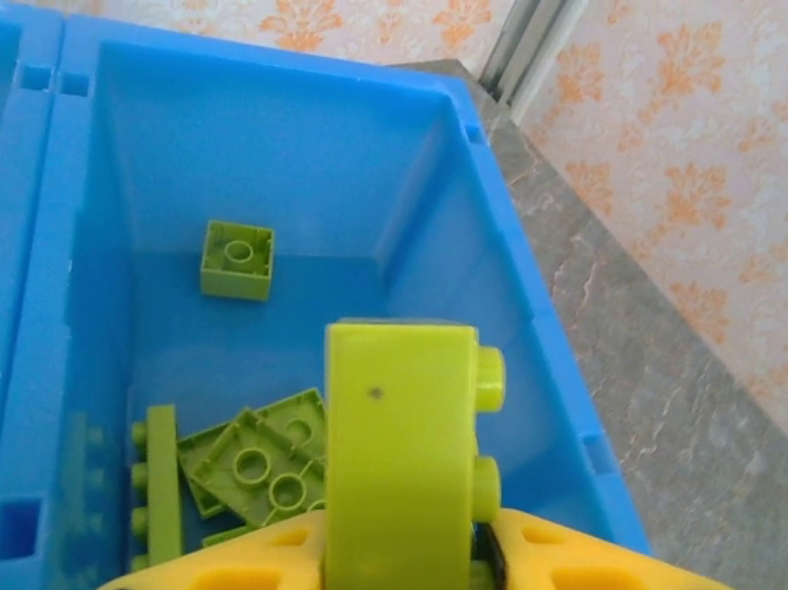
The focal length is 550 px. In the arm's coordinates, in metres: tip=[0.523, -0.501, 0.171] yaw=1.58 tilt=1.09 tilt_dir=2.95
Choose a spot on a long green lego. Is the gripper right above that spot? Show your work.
Long green lego: pixel (155, 522)
Where the gripper would land: (412, 535)
Gap right in the picture ≈ -0.052 m
Gap up in the picture ≈ 0.026 m
Picture right, in the arm's axes = (cos(yaw), sin(yaw)) = (cos(1.58), sin(1.58)) = (-0.009, 1.000)
Picture up, in the arm's axes = (-sin(yaw), cos(yaw)) = (-1.000, -0.009)
Move = gap right * picture right + gap up * picture up = -0.052 * (-0.009, 1.000) + 0.026 * (-1.000, -0.009) = (-0.026, -0.052) m
Goal = tip + move = (0.523, -0.501) + (-0.026, -0.052) = (0.497, -0.553) m
Length of the move = sqrt((-0.026)^2 + (-0.052)^2) = 0.058 m
Lined up (within 0.02 m)? 0.058 >= 0.02, so no
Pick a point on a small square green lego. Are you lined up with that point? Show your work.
Small square green lego: pixel (238, 249)
Where the gripper would land: (412, 535)
Gap right in the picture ≈ -0.046 m
Gap up in the picture ≈ 0.160 m
Picture right, in the arm's axes = (cos(yaw), sin(yaw)) = (cos(1.58), sin(1.58)) = (-0.009, 1.000)
Picture up, in the arm's axes = (-sin(yaw), cos(yaw)) = (-1.000, -0.009)
Move = gap right * picture right + gap up * picture up = -0.046 * (-0.009, 1.000) + 0.160 * (-1.000, -0.009) = (-0.160, -0.047) m
Goal = tip + move = (0.523, -0.501) + (-0.160, -0.047) = (0.363, -0.548) m
Length of the move = sqrt((-0.160)^2 + (-0.047)^2) = 0.167 m
Lined up (within 0.02 m)? 0.167 >= 0.02, so no
